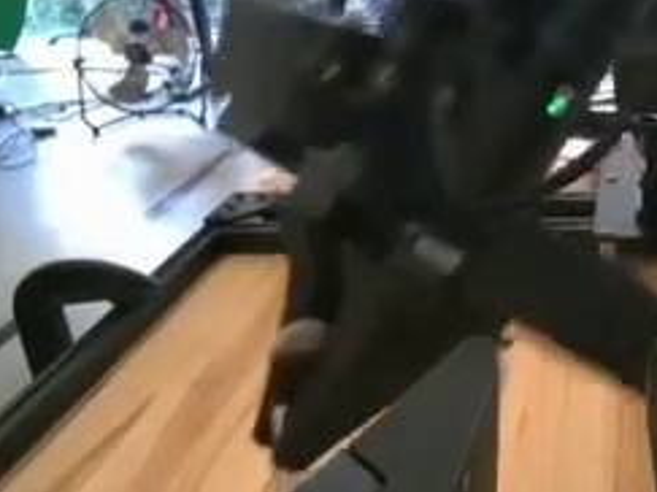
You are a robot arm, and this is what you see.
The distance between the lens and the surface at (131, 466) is 19.3 inches.
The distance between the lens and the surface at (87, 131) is 169.8 inches.
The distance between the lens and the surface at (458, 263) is 8.2 inches.
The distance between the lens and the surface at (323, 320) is 9.6 inches.
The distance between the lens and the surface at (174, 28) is 163.1 inches.
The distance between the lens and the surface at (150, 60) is 166.4 inches.
